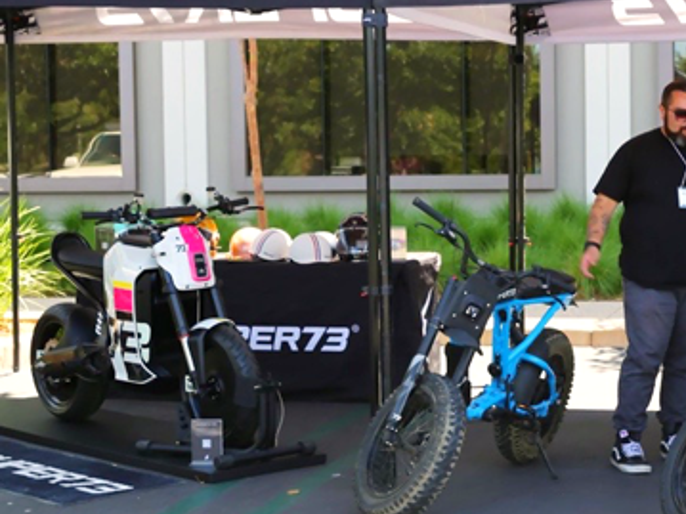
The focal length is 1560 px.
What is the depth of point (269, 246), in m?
9.227
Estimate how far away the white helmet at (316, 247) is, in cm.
908.6
